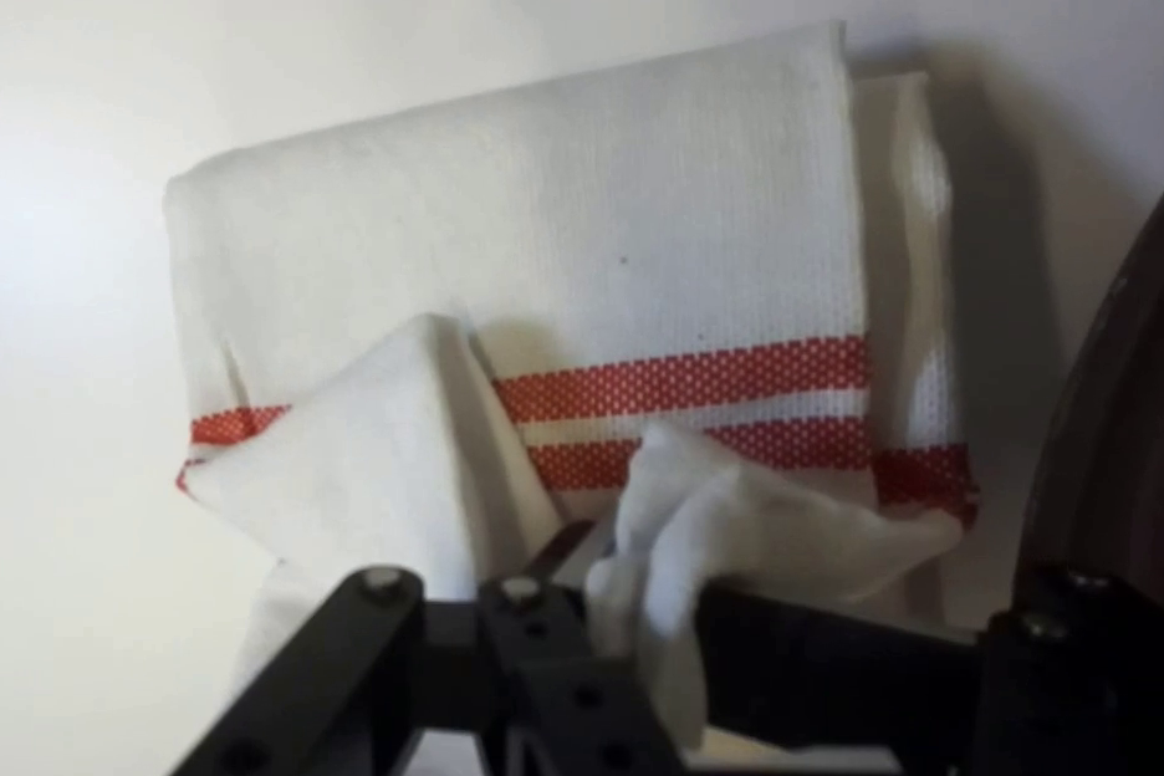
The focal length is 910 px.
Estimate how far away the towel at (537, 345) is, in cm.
19.5
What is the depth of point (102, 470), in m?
0.263
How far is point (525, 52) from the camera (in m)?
0.208
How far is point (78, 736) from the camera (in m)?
0.282
